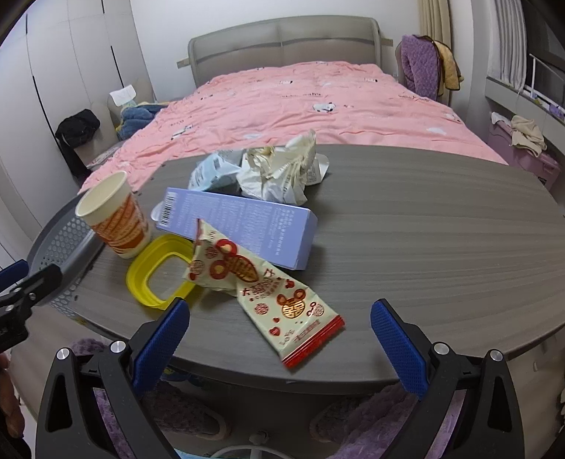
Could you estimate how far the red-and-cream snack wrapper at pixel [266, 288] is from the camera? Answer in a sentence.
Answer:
The depth of the red-and-cream snack wrapper at pixel [266, 288] is 6.0 inches.
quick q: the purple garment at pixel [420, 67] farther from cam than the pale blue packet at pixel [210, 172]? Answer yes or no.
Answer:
Yes.
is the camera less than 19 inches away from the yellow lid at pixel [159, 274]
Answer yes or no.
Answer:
Yes.
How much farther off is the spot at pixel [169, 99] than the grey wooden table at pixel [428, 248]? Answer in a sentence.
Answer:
Compared with the grey wooden table at pixel [428, 248], the spot at pixel [169, 99] is farther from the lens by 78.4 inches.
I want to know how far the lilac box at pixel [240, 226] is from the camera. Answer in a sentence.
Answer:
The lilac box at pixel [240, 226] appears at a camera distance of 6.6 inches.
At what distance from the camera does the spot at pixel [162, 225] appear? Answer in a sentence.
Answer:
The scene depth at the spot at pixel [162, 225] is 7.7 inches.
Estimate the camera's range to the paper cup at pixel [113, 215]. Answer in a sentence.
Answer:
The image puts the paper cup at pixel [113, 215] at a depth of 6.6 inches.
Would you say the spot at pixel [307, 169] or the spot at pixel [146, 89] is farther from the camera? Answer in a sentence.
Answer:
From the camera's viewpoint, the farther of the spot at pixel [307, 169] and the spot at pixel [146, 89] is the spot at pixel [146, 89].
